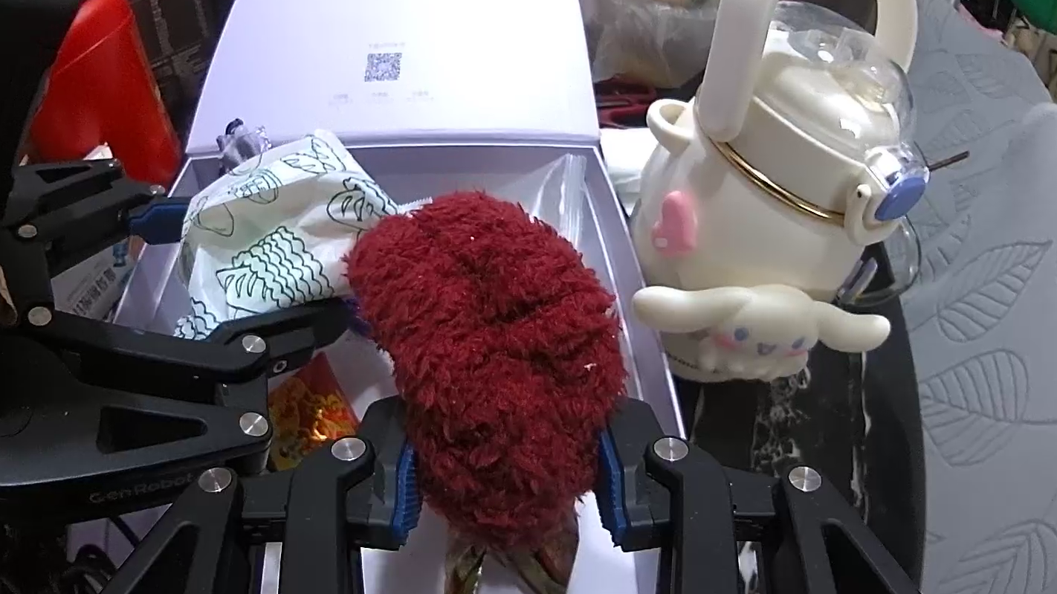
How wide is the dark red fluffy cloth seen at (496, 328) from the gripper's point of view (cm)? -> 4.3 centimeters
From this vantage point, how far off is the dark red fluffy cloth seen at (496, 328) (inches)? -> 3.4 inches
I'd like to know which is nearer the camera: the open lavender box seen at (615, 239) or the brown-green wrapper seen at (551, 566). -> the brown-green wrapper
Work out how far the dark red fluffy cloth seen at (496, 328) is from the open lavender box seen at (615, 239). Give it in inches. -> 4.8 inches
